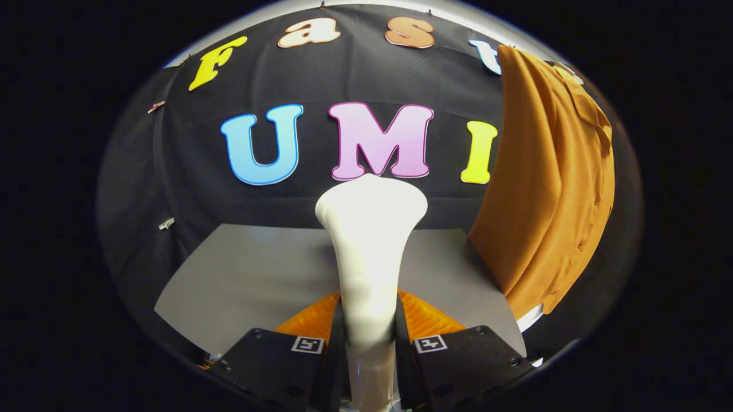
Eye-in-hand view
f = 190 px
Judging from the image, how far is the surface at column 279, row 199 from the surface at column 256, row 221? 174 millimeters.
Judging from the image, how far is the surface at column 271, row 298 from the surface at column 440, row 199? 747 millimeters.
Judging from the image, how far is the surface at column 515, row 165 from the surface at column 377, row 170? 535 millimeters.
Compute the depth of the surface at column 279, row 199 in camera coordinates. 659 millimeters.
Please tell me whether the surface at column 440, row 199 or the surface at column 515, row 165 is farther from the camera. The surface at column 440, row 199.
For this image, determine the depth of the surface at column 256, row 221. 692 millimeters.
